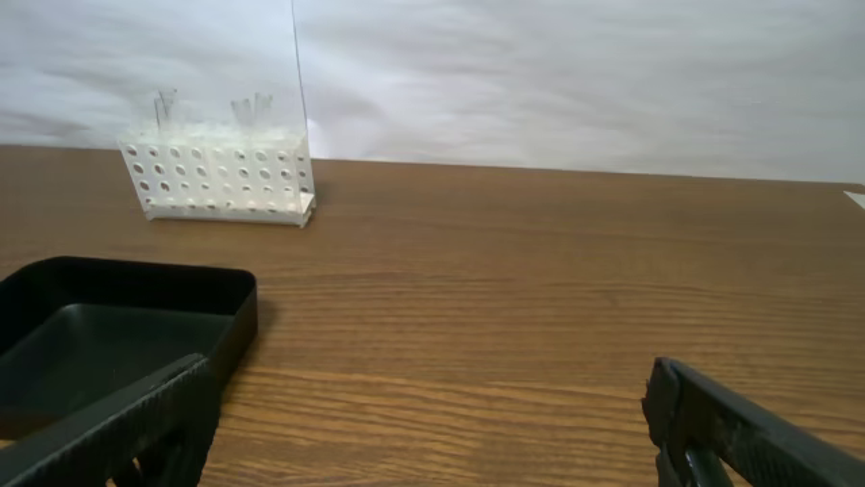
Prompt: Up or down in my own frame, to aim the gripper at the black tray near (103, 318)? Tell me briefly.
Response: Go down.

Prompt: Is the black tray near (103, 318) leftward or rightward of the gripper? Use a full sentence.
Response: To reach the black tray near (103, 318), the hand has to go left.

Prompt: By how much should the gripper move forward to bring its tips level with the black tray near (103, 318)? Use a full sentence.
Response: To be level with the black tray near (103, 318), the gripper must still advance 20.2 centimeters.

